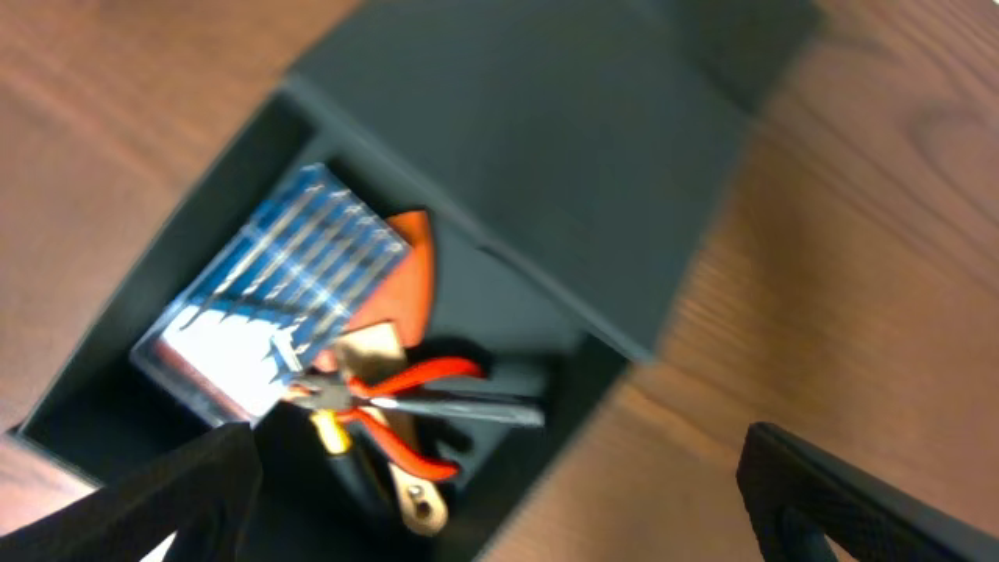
Question: How far ahead of the fingertips, along the approach axis, is the container lid located at (553, 110)? In centimetres, please. Roughly is fine.
Answer: 19 centimeters more.

Question: What is the two-direction offset between the gripper axis and the container lid located at (553, 110)? In centimetres, please. Roughly is fine.
Answer: 3 centimeters right and 4 centimeters up should do it.

